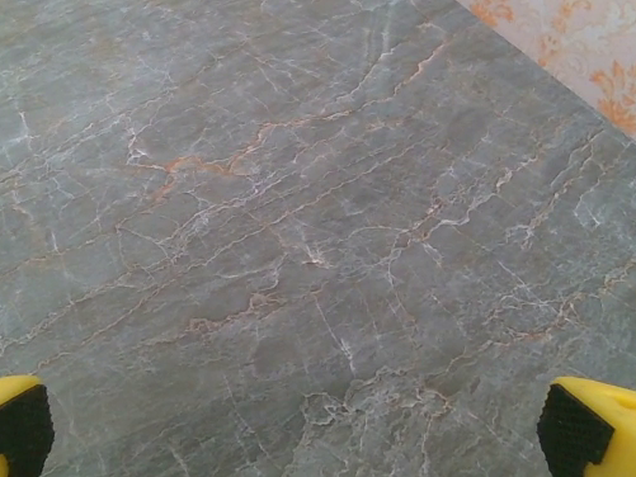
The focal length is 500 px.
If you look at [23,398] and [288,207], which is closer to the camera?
[23,398]

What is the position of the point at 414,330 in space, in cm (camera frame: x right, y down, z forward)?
(3.4, 3.2, 17.7)

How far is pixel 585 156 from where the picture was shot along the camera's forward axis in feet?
0.765

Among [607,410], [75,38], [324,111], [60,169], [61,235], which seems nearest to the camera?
[607,410]

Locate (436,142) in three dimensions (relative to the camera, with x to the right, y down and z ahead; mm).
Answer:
(56, -46, 237)

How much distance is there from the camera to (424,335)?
0.176 m

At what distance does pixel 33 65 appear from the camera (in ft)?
0.897

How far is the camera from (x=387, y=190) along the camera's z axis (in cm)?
21.7

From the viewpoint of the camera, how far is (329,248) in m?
0.198

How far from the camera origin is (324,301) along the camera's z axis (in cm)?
18.4

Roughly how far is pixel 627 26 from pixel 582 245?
0.172 m

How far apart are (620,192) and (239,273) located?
0.549 ft

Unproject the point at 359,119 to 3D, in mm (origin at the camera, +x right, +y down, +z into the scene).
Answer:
(21, -59, 247)

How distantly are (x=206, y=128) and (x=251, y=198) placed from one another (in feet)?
0.175

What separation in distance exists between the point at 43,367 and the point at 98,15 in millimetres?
242

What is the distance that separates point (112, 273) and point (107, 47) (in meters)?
0.167

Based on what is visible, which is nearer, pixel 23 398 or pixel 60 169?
pixel 23 398

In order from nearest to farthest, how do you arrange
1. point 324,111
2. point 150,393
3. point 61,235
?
point 150,393 → point 61,235 → point 324,111

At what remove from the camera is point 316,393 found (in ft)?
0.534

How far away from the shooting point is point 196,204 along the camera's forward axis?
0.211m

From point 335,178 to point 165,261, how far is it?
8.2 cm

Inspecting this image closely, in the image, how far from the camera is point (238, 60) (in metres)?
0.277
